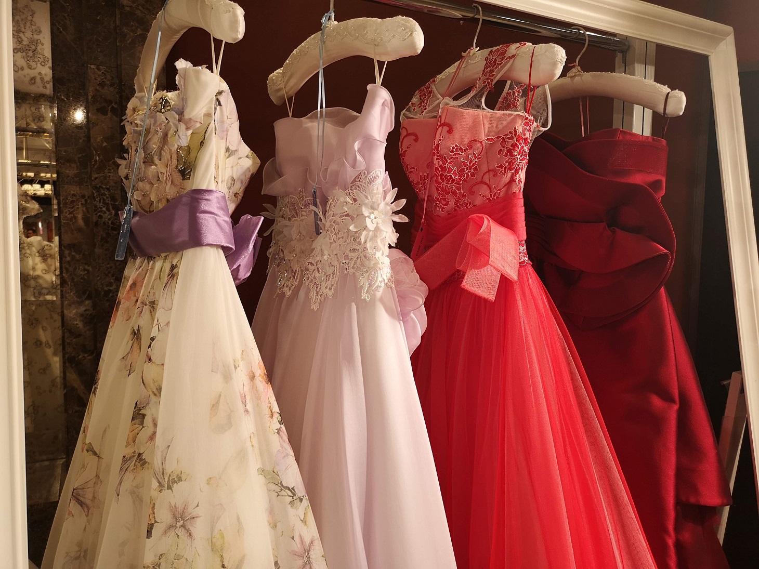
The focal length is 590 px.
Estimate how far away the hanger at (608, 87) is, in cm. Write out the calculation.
Edges: (548, 83), (685, 101)
Physical span ≈ 26.0 cm
Span in pixels = √((685 - 548)² + (101 - 83)²) = 138 px
Depth = focal length × physical span / span in pixels = 590 × 26.0 / 138 = 111.2 cm
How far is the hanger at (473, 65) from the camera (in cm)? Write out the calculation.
Edges: (436, 78), (565, 60)
Physical span ≈ 22.3 cm
Span in pixels = √((565 - 436)² + (78 - 60)²) = 130 px
Depth = focal length × physical span / span in pixels = 590 × 22.3 / 130 = 101.2 cm
